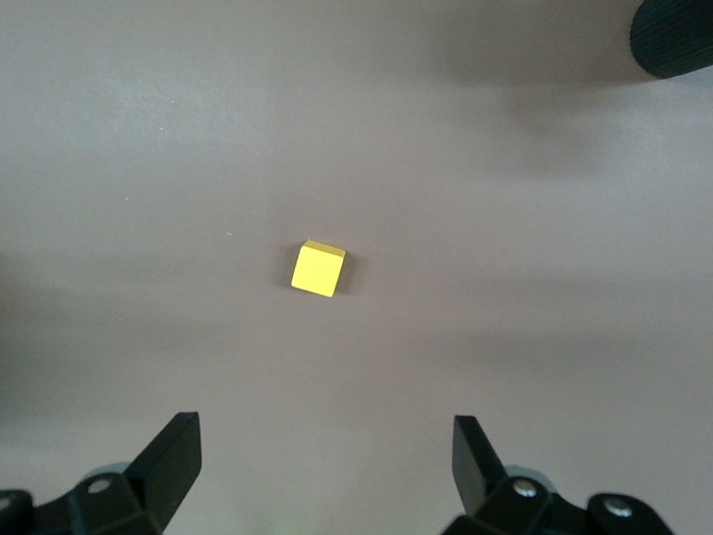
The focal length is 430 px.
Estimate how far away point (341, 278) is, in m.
0.541
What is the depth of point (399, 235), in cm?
52.8
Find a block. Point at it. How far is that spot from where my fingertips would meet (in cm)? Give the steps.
Where the fingertips would meet: at (330, 426), depth ≈ 16.4 cm
Block: at (318, 270), depth ≈ 49.1 cm
Ahead = object depth - fingertip depth = 49.1 - 16.4 = 32.7 cm
Right of the fingertips ≈ -3.6 cm
Down from the fingertips ≈ -5.9 cm
Distance = √(ahead² + right² + down²) = √(32.7² + (-3.6)² + (-5.9)²) = 33.4 cm
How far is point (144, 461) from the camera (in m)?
0.117
